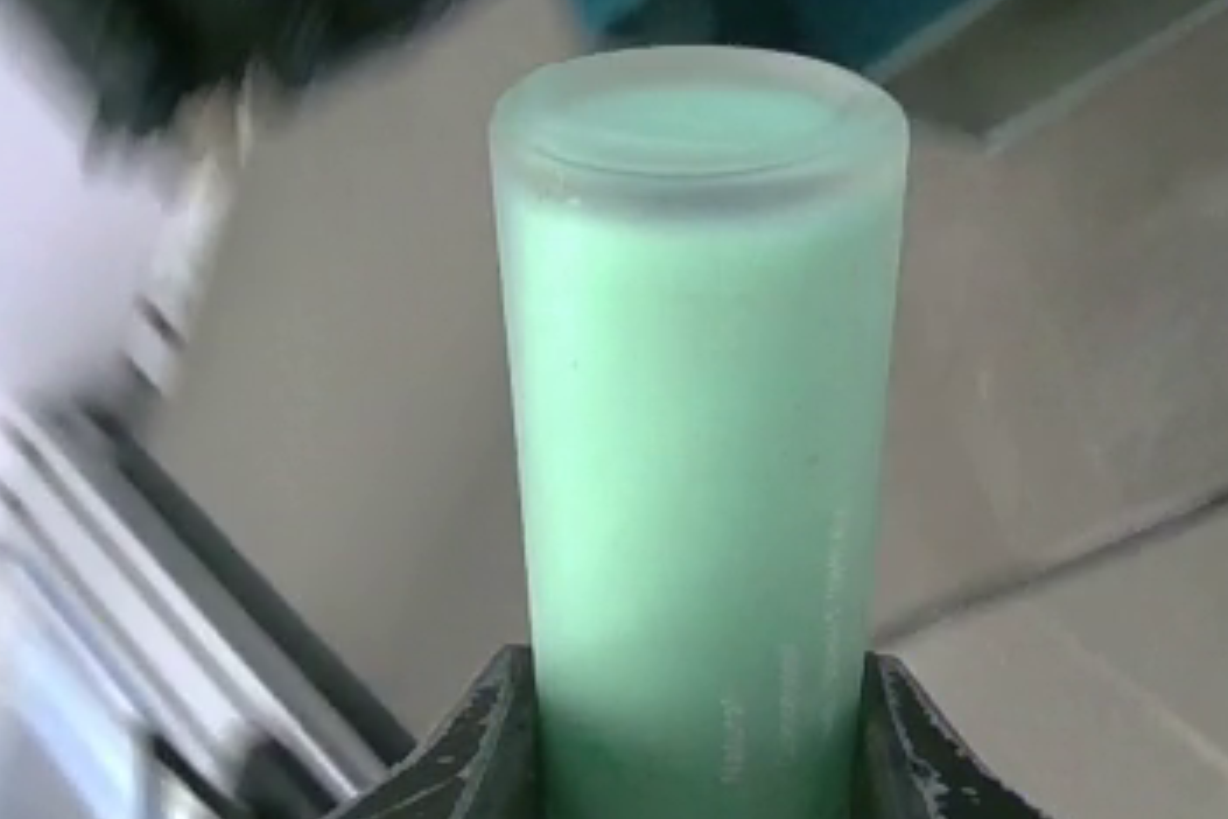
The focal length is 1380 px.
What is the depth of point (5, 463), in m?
0.64
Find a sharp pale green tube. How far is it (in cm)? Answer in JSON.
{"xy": [697, 488], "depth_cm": 10.1}
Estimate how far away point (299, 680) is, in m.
0.53
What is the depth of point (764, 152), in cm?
9.2
